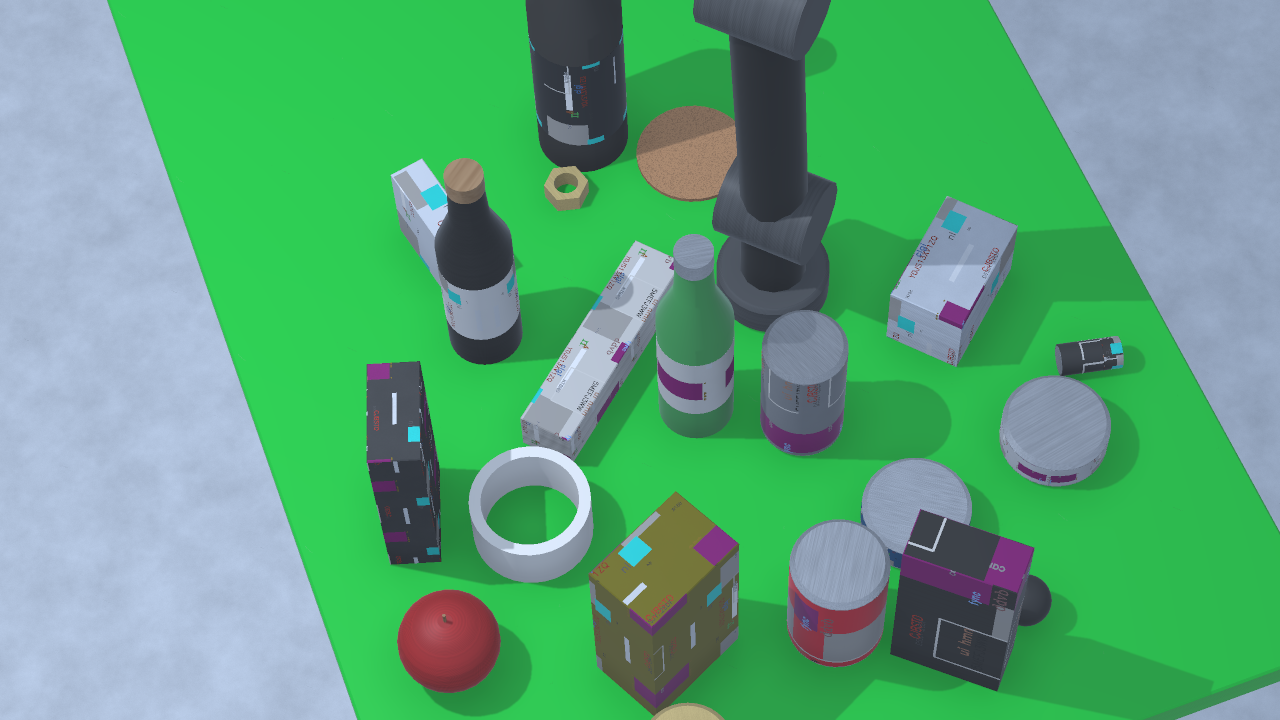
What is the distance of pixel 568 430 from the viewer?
87.05 inches

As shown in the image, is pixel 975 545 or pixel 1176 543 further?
pixel 1176 543

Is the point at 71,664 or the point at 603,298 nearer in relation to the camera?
the point at 603,298

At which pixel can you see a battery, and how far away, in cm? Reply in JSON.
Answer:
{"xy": [1089, 355], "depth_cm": 225.2}

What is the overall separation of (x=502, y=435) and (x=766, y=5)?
0.500 meters

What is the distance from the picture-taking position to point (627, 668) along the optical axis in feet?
6.887

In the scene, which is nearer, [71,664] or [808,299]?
[808,299]

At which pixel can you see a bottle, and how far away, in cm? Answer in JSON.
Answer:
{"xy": [477, 270], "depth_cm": 216.9}

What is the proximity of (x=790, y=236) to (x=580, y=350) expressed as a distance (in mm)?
196

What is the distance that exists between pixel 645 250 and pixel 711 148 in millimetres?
141

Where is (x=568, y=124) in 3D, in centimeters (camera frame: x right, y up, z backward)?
(-5.9, 19.3, -232.3)

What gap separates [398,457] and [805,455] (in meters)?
0.355

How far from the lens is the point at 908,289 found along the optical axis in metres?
2.238

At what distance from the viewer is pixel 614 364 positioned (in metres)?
2.240

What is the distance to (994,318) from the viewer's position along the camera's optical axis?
2.300 m

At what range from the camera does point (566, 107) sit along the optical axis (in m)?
2.302

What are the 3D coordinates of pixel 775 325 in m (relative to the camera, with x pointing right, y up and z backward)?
(0.103, 0.026, -2.160)

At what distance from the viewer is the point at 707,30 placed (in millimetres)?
2453

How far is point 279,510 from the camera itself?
3.100m
